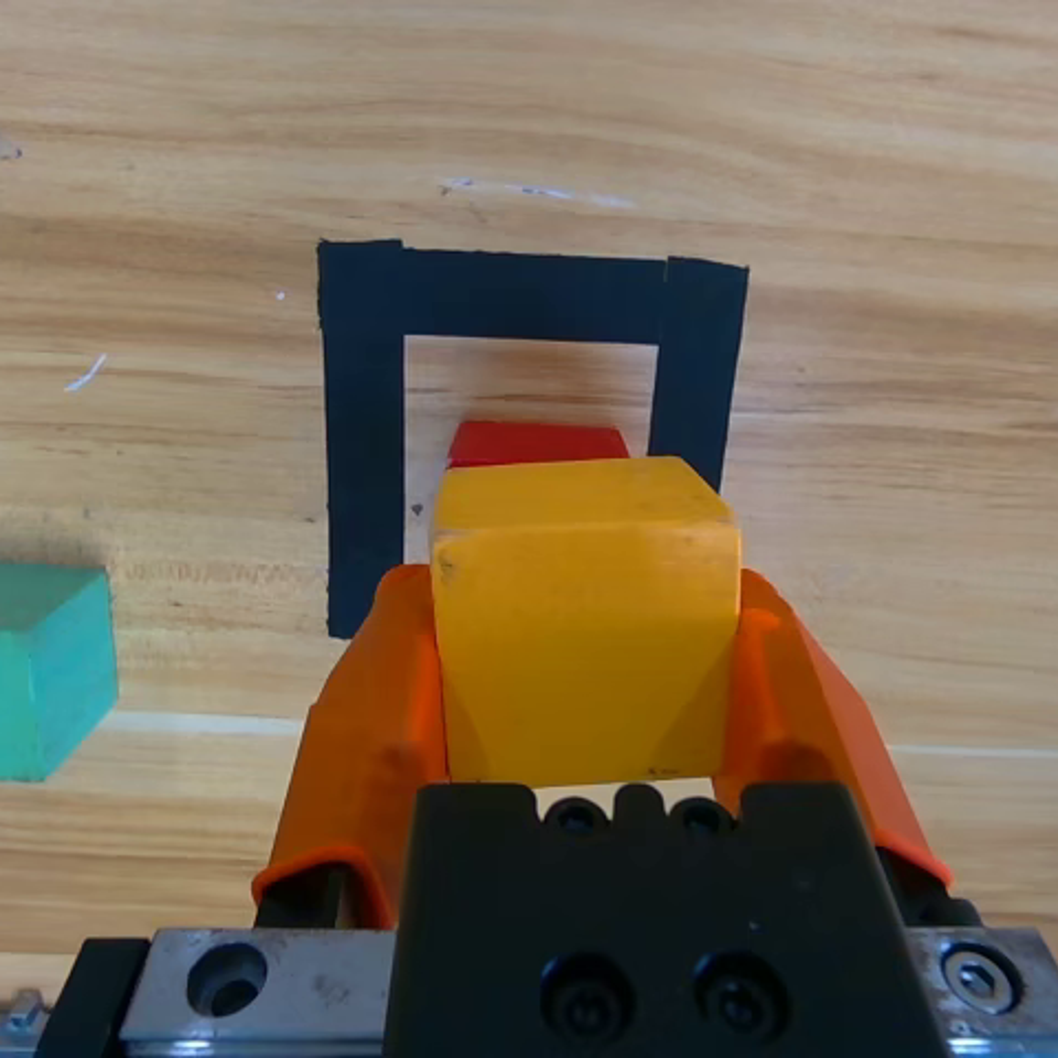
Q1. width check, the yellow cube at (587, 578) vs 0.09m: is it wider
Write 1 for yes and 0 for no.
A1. 0

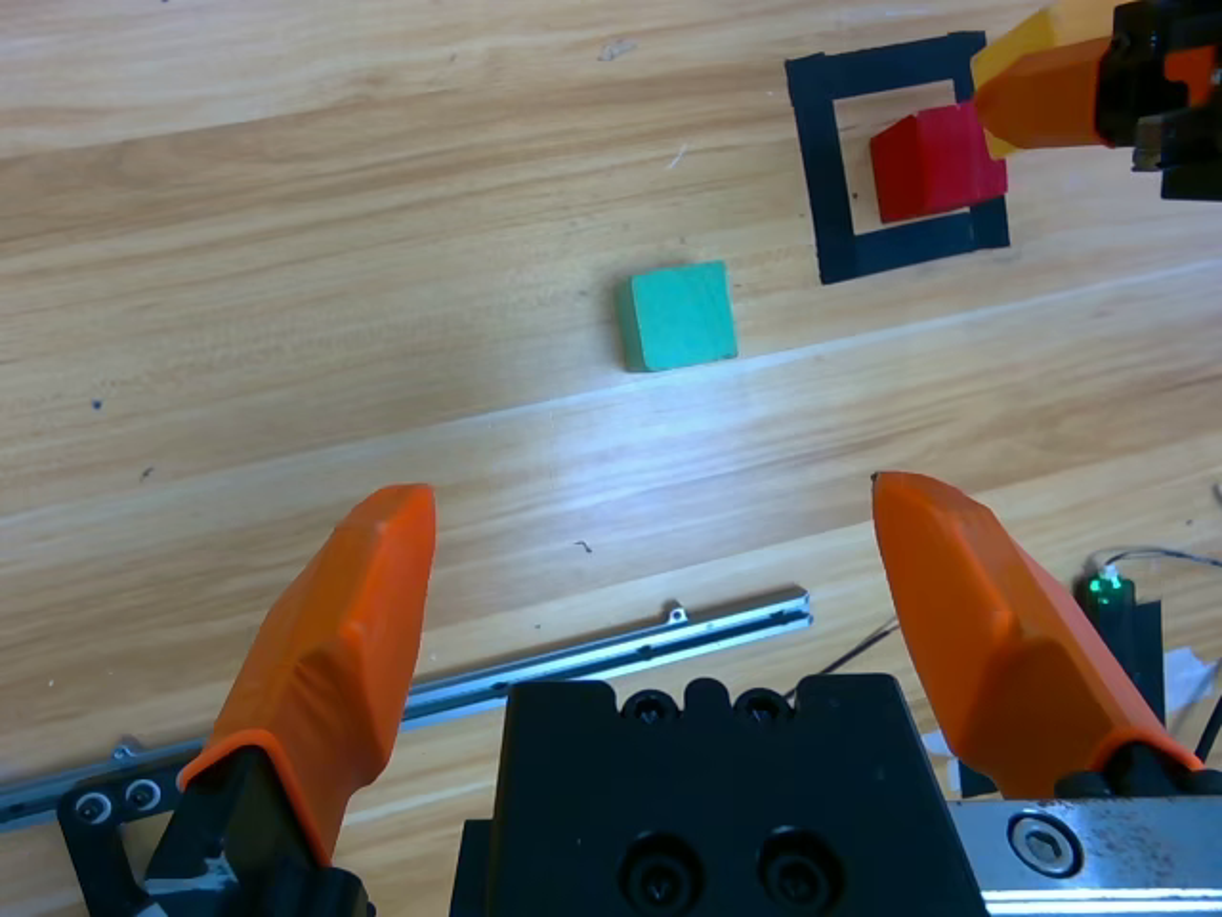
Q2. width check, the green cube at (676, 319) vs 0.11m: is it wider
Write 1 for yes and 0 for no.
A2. 0

